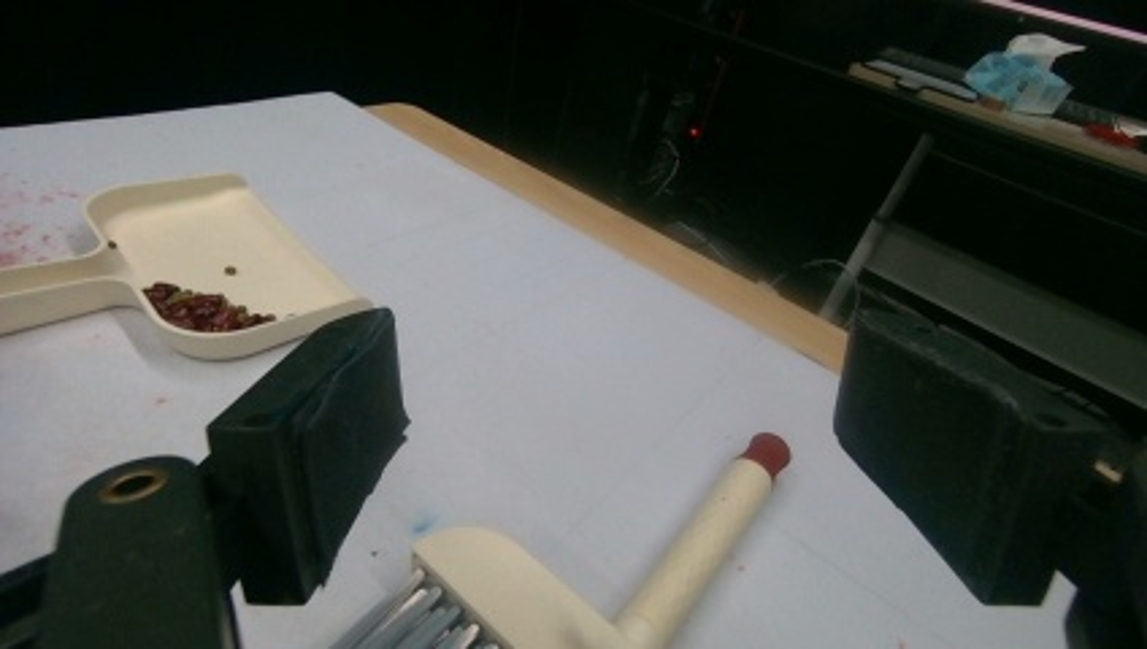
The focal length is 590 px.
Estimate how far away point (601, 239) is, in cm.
51.9
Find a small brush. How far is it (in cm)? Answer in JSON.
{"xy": [482, 598], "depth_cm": 20.3}
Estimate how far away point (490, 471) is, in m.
0.277
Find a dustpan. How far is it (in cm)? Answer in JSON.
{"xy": [188, 233], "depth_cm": 37.7}
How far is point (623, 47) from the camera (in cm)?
143.8
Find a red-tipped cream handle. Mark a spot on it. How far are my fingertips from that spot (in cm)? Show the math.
Where the fingertips would meet: pixel (618, 358), depth ≈ 11.2 cm
Red-tipped cream handle: pixel (656, 615), depth ≈ 21.6 cm
Forward = object depth − fingertip depth = 21.6 − 11.2 = 10.4 cm
Right of the fingertips ≈ 2.2 cm
Down from the fingertips ≈ 10.1 cm
Total distance = √(forward² + right² + down²) = √(10.4² + 2.2² + 10.1²) = 14.7 cm
